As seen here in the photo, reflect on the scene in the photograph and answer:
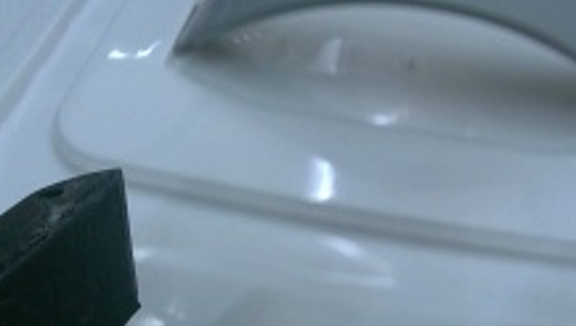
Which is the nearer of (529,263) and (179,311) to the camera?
(179,311)

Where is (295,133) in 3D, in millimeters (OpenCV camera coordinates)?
(3, -8, 153)

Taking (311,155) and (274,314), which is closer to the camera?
(274,314)

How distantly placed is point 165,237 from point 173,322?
0.022m

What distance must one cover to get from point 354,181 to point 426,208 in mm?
19

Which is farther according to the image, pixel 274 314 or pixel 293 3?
pixel 293 3

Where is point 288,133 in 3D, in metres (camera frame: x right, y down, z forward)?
(0.001, -0.008, 0.153)

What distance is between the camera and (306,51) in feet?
0.560

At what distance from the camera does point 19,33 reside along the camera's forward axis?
17.2cm

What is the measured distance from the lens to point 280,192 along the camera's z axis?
5.57 inches

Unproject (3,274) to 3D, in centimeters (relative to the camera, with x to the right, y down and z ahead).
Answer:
(-3.1, 1.2, 6.7)

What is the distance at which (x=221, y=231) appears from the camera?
0.135 meters

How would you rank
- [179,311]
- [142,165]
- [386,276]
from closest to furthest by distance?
[179,311] < [386,276] < [142,165]

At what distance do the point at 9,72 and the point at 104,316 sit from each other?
10.1 centimetres

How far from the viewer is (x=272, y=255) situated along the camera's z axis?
5.10 inches

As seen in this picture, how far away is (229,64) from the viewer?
0.552ft

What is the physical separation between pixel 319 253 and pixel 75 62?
9.2 centimetres

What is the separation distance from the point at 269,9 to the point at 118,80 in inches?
1.91

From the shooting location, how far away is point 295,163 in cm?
14.8

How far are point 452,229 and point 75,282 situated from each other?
0.086 m

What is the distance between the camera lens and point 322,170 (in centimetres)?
14.6

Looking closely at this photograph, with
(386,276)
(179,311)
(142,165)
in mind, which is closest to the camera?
(179,311)

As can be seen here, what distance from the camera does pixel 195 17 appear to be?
173mm
